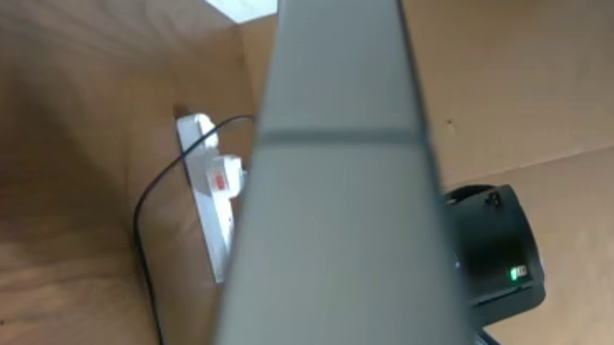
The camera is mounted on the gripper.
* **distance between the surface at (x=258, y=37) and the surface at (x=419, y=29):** 13.0 in
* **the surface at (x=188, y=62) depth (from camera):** 30.6 in
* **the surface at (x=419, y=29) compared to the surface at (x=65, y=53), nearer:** the surface at (x=65, y=53)
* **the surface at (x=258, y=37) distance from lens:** 43.6 in
